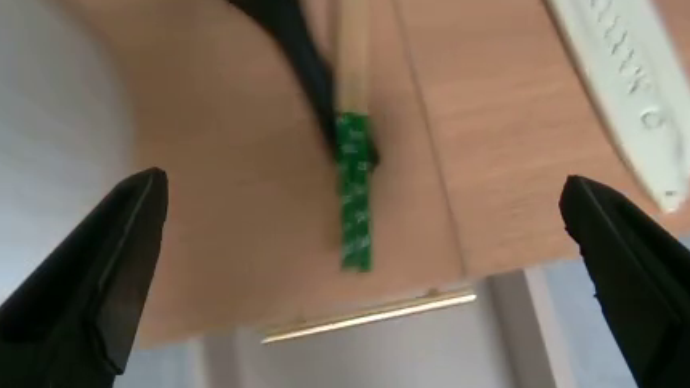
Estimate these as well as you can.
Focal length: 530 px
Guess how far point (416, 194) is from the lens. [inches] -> 10.5 in.
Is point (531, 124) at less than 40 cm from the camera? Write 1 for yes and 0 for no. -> 1
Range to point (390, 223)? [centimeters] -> 26.1 cm.
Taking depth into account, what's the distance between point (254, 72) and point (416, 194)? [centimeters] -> 11.2 cm.
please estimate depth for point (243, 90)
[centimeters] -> 28.7 cm.
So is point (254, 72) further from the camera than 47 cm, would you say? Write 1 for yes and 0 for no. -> 0
